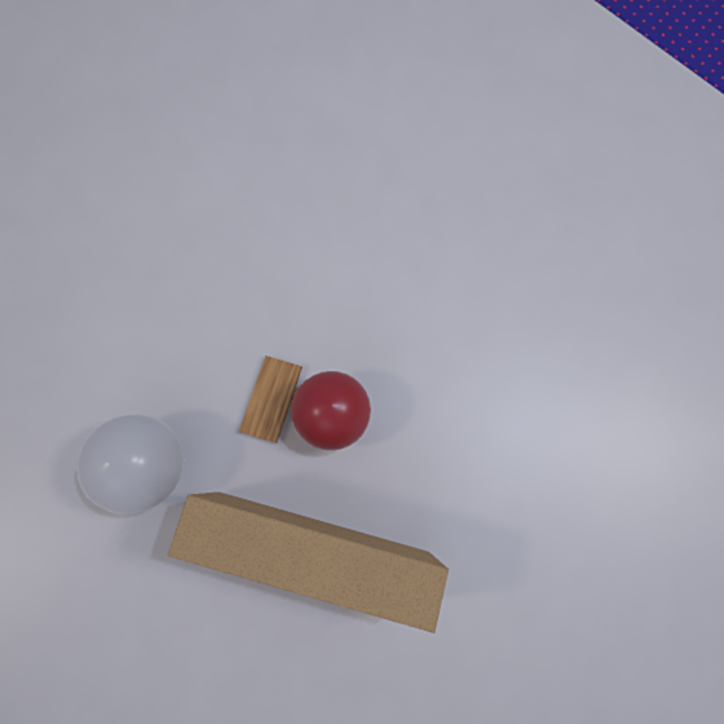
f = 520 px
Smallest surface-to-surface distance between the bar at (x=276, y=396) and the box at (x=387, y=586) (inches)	1.8
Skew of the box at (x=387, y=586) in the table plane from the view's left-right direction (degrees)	15
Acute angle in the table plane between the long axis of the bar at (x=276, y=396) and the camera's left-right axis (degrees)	73
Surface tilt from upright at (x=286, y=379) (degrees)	90
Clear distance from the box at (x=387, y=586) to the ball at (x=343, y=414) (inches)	1.9
